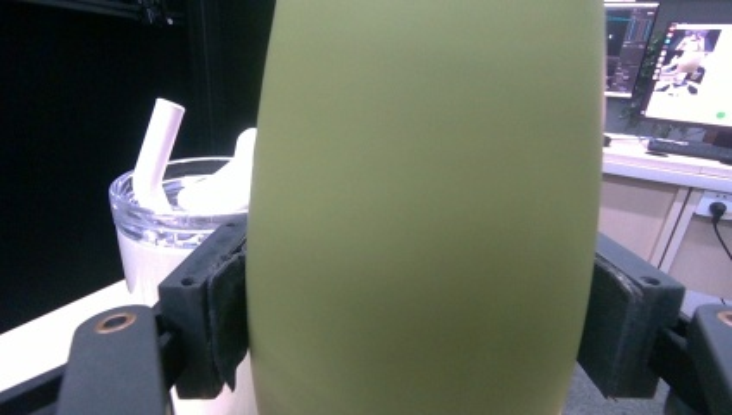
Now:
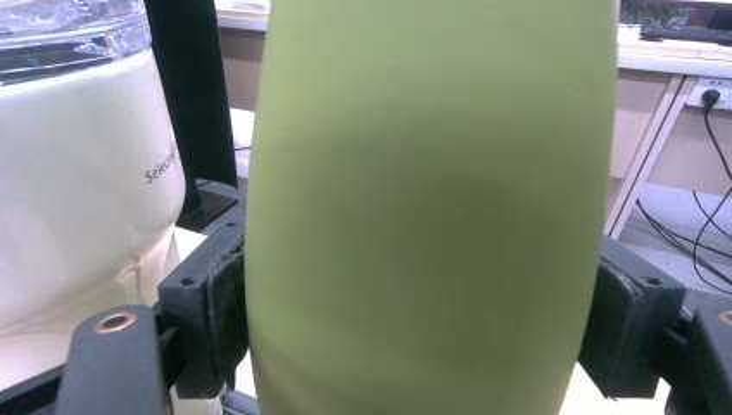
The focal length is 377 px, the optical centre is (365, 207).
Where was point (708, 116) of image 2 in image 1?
[717, 225]
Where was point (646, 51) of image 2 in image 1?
[653, 164]
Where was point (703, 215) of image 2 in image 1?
out of view
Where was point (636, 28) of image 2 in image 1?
[644, 142]
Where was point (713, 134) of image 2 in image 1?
[724, 241]
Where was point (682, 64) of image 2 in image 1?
[687, 178]
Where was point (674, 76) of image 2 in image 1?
[681, 188]
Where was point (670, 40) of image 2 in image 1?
[675, 155]
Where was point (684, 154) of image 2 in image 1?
[700, 260]
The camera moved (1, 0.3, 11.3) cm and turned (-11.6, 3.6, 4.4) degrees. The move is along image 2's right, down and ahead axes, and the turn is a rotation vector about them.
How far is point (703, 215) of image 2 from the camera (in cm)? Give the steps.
Match in image 1: out of view, so can't triangulate
Depth by eye ≈ 166.5 cm
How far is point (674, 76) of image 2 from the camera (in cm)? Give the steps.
Match in image 1: (681, 188)
Lens distortion: small
With the camera's turn undone = (681, 188) rotated by (11.6, -3.6, -4.4) degrees = (648, 89)
Parallax in x = 648 - 674 = -26 px
Pixels from centre = 648 - 365 = 283 px
Depth = (focal length · move right - pixels from centre · move ahead) / parallax = (377 · 1 - 283 · 11.3) / (-26) = (377 - 3197.9) / (-26) = -2820.9 / (-26) = 108.5 cm
